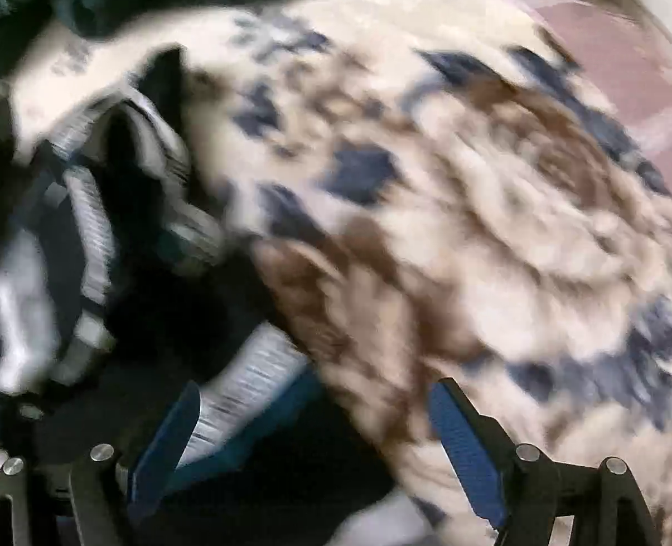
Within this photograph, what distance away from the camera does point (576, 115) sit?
7.37 inches

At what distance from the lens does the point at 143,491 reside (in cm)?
5.7

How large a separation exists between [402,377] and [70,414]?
26.1 cm

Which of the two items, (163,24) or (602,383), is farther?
(163,24)

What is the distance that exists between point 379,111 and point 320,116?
3.9cm

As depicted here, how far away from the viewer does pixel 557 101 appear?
190 millimetres

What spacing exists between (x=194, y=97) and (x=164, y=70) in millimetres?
36

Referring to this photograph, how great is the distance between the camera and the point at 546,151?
190mm

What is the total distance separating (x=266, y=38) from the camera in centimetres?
22.9

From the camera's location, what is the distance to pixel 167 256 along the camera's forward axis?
194mm

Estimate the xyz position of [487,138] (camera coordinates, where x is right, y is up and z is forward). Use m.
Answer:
(0.100, 0.089, 0.197)

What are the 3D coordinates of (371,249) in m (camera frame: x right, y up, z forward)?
(0.021, 0.014, 0.200)

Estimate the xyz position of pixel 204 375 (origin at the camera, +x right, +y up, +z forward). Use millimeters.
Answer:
(-78, -61, 187)

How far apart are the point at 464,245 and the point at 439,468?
0.442 feet

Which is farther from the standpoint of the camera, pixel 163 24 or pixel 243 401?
pixel 163 24

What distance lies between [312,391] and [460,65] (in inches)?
9.58

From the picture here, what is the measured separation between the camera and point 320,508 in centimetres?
17.2

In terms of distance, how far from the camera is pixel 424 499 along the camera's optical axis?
0.569 feet

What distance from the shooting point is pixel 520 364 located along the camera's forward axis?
178 mm

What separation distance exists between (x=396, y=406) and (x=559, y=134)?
0.213 meters
